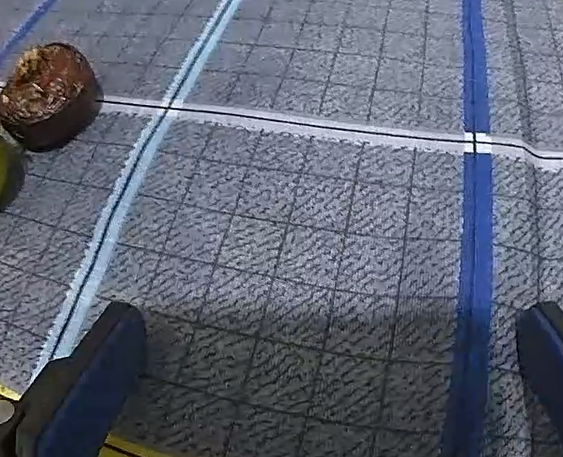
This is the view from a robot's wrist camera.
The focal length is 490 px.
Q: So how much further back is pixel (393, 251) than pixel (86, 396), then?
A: 0.042 m
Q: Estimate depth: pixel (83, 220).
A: 0.144 m
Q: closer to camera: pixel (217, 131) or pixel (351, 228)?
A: pixel (351, 228)
